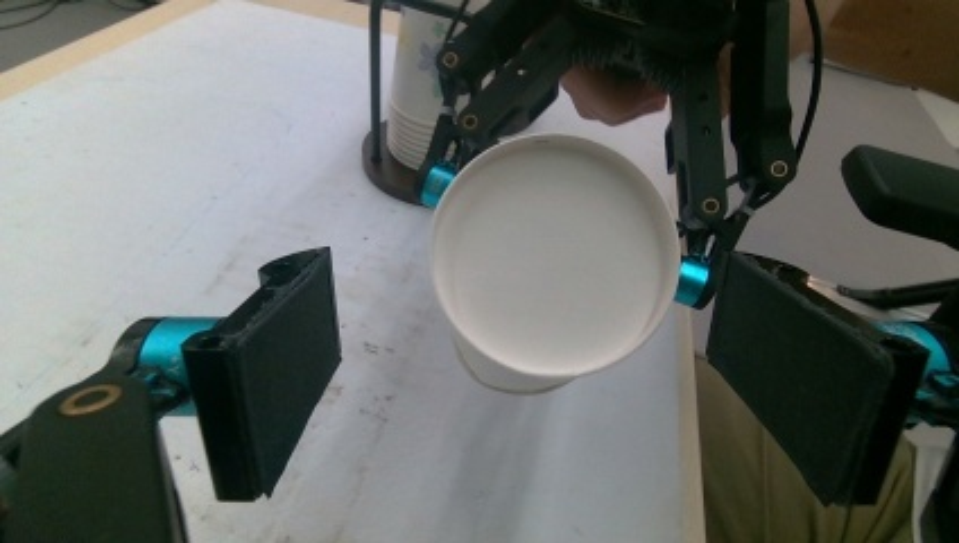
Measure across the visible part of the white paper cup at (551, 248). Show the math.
Physical size ≈ 6.7 cm
Endpoints: (513, 141), (595, 369)
Size in pixels = √((595 − 513)² + (369 − 141)²) = 242 px
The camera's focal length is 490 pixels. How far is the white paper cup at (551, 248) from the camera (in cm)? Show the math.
Distance from the camera = focal length × physical size / size in pixels = 490 × 6.7 / 242 = 13.6 cm
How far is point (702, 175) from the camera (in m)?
0.150
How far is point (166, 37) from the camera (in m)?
0.467
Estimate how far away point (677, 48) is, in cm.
14.7
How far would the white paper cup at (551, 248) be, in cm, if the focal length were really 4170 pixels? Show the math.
Distance from the camera = focal length × physical size / size in pixels = 4170 × 6.7 / 242 = 115.5 cm
